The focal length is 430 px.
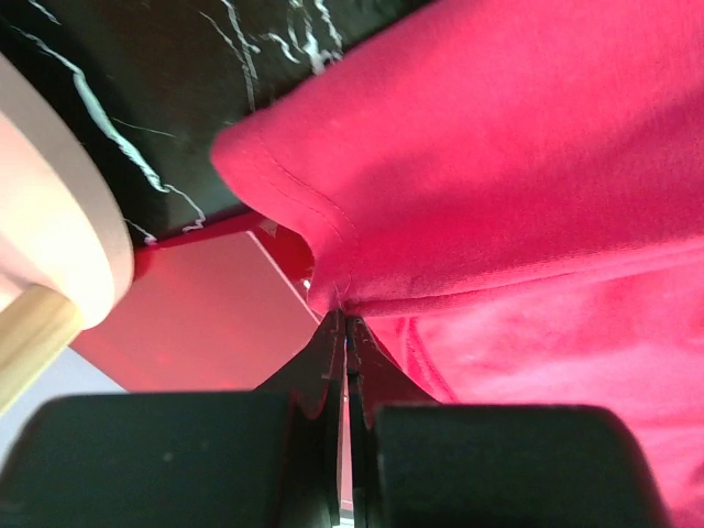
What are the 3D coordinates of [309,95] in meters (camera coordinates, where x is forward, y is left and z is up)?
(0.123, 0.013, 0.050)

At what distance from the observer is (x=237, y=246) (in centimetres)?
16.6

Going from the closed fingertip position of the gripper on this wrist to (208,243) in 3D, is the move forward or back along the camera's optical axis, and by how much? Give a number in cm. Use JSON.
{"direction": "forward", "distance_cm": 2.3}

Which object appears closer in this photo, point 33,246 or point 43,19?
point 43,19

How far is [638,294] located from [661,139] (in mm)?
53

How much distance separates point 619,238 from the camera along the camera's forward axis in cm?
11.8

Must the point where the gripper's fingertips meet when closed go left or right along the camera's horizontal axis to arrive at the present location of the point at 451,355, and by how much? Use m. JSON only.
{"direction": "right", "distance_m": 0.044}

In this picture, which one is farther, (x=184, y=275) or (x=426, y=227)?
(x=184, y=275)

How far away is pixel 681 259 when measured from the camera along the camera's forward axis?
118 mm

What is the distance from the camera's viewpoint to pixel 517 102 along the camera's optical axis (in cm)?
11.1

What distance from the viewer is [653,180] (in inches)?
4.39

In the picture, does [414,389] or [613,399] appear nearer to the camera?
[414,389]

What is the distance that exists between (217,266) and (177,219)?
0.087ft

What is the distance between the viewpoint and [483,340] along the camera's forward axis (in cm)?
17.3

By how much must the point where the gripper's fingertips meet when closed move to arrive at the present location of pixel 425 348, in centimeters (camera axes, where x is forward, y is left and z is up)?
(3.3, -3.2, -1.5)

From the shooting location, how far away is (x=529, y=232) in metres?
0.13

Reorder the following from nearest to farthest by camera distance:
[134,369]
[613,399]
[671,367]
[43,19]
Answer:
[43,19] < [671,367] < [613,399] < [134,369]

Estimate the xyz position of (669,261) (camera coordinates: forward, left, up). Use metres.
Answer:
(0.119, -0.089, 0.002)

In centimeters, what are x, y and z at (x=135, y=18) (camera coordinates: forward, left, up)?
(12.6, 6.4, 7.4)

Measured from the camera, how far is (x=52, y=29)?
0.14 m

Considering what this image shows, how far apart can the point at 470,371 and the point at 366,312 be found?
0.240 ft

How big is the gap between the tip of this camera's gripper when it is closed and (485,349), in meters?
0.06

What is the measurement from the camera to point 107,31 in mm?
131

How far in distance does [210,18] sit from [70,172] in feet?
0.24

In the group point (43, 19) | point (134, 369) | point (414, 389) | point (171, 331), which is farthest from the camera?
point (134, 369)

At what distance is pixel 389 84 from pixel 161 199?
4.41 inches

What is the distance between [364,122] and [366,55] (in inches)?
0.69
